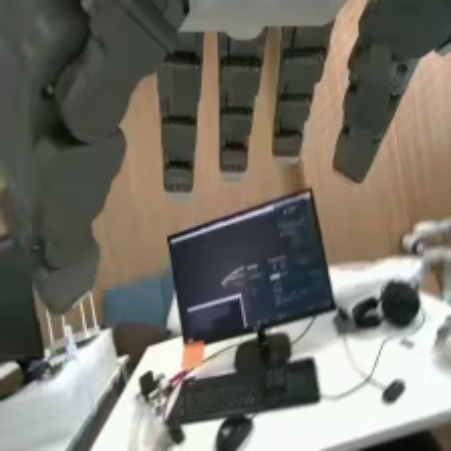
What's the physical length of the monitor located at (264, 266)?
around 53.0 centimetres
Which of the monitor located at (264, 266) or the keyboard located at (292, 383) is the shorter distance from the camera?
The keyboard is nearer.
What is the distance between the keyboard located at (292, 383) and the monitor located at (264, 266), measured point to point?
About 30.1 centimetres.
